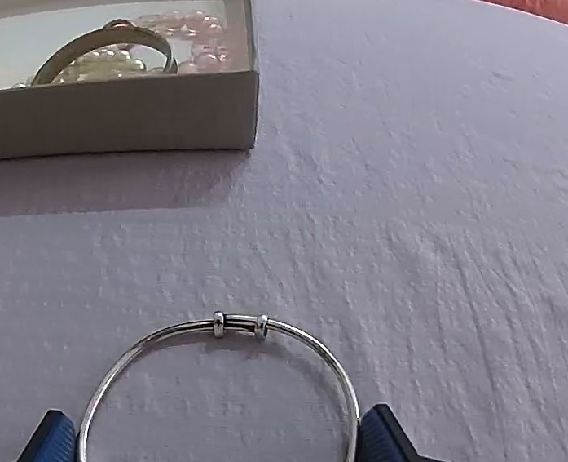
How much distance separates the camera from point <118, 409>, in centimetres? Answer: Point <118, 409> sits about 11.9 centimetres away.
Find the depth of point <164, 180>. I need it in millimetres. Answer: Point <164, 180> sits about 182 millimetres away.
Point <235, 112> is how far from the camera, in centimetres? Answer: The depth is 18.3 centimetres.
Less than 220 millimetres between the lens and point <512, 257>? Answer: Yes
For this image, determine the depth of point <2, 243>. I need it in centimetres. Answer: Looks like 15.5 centimetres.
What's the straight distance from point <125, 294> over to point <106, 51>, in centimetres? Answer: Roughly 13.6 centimetres in a straight line.
